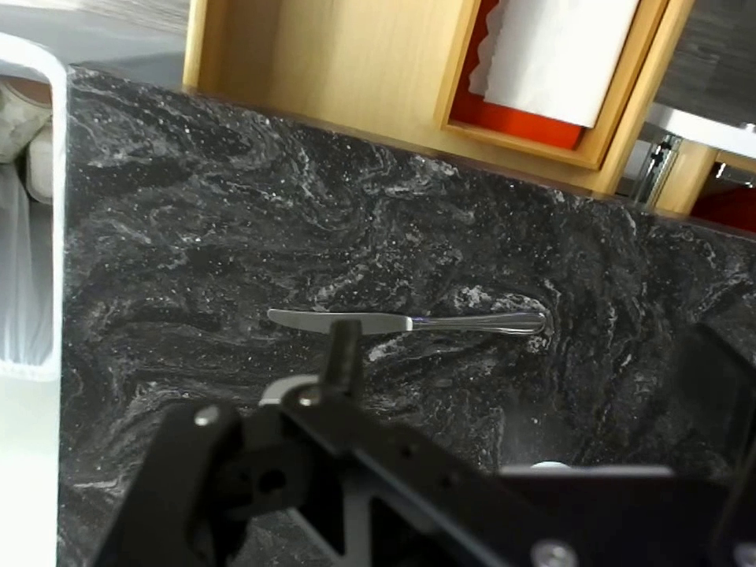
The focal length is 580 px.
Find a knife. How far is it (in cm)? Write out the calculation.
Position in the image: (483, 323)
Edge pixels: (272, 321), (545, 325)
Size in the image = sqrt((545 - 272)^2 + (325 - 321)^2) = 273 px
Actual size ≈ 22.7 cm
Distance from the camera = focal length * actual size / size in the image = 580 * 22.7 / 273 = 48.2 cm
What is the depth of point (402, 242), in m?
0.45
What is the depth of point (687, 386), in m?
0.16
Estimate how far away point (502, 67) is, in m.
0.53
